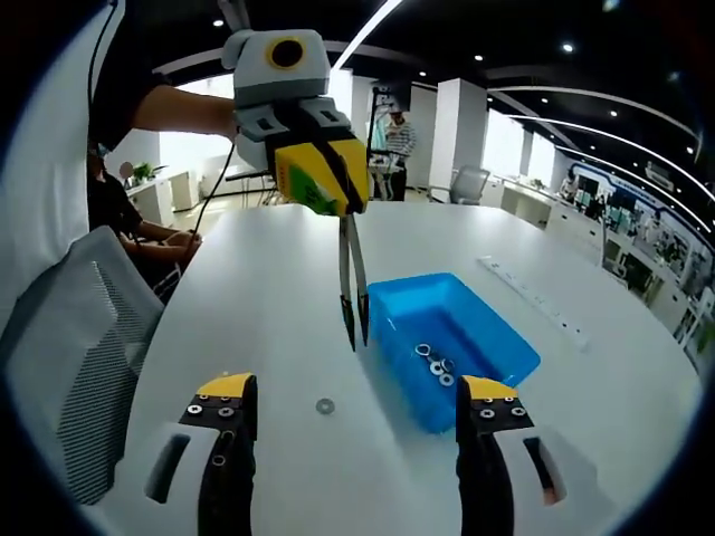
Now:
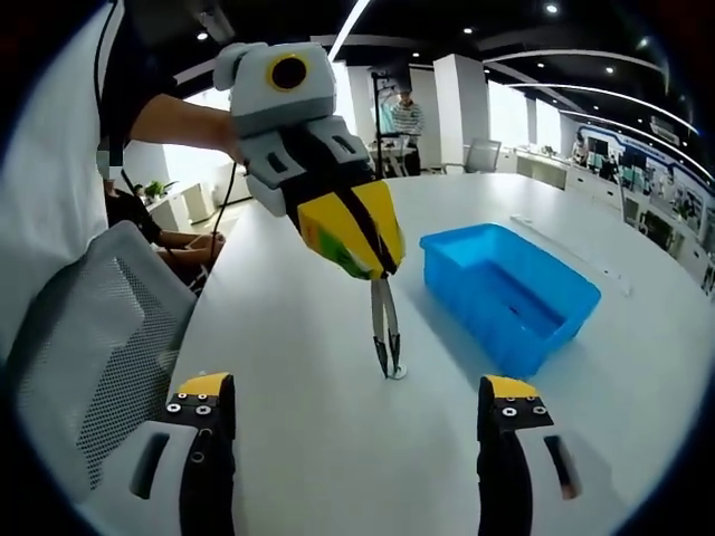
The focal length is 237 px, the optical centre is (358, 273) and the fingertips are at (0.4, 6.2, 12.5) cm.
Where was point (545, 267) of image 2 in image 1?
[490, 324]
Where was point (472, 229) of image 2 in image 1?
[424, 278]
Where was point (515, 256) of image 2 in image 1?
[465, 308]
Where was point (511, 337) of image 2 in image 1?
[430, 398]
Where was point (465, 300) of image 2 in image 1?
[398, 353]
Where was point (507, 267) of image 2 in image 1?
[456, 317]
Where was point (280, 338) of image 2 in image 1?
[236, 352]
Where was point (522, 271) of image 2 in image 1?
[469, 324]
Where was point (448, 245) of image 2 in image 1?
[395, 293]
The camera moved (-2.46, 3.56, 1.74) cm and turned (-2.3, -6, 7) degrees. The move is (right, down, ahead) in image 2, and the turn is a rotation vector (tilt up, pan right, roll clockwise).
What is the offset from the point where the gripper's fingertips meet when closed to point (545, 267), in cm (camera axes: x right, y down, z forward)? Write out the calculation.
Match in image 1: (490, 324)
Lens distortion: too large to triangulate
Depth by eye ≈ 19.4 cm
Right of the camera ≈ 19.9 cm
Down from the camera ≈ -0.6 cm
Offset = (right, down, depth) - fingertips = (19.9, -0.6, 19.4) - (0.4, 6.2, 12.5) = (19.5, -6.8, 6.9) cm
Would closing now pinch that exact spot? no
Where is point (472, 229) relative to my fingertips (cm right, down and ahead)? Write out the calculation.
Match in image 1: (424, 278)
Lens distortion: too large to triangulate
Depth by eye ≈ 25.2 cm
Right of the camera ≈ 13.3 cm
Down from the camera ≈ -5.2 cm
Offset = (right, down, depth) - fingertips = (13.3, -5.2, 25.2) - (0.4, 6.2, 12.5) = (12.9, -11.4, 12.7) cm
Would closing now pinch that exact spot? no
